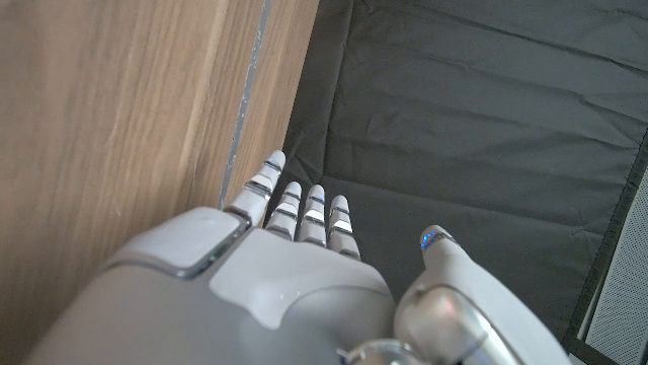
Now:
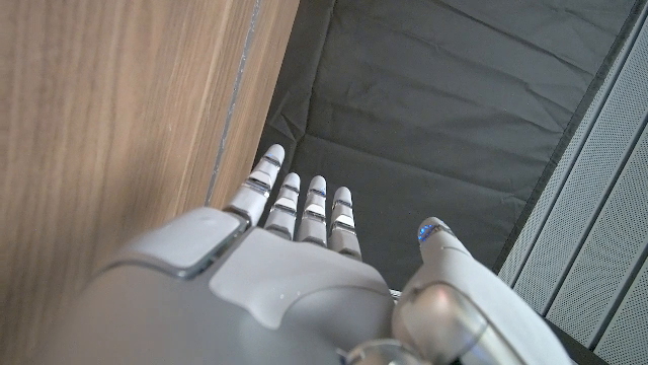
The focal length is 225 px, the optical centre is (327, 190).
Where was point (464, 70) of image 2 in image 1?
[502, 89]
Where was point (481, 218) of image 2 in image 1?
[546, 260]
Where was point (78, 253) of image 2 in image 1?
out of view
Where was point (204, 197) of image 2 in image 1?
hidden
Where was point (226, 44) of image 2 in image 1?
[217, 84]
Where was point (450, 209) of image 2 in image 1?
[503, 250]
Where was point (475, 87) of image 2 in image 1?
[518, 106]
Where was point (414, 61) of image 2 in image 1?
[442, 85]
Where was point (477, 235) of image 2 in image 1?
[543, 282]
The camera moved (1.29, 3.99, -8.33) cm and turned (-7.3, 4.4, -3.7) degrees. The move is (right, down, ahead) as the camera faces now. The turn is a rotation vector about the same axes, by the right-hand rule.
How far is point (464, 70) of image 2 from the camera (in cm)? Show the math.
In image 1: (502, 89)
Lens distortion: small, but non-square pixels can throw off triangulation
Estimated depth ≈ 60.6 cm
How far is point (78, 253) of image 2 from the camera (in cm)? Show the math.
In image 1: out of view, so can't triangulate
Estimated depth ≈ 15.1 cm
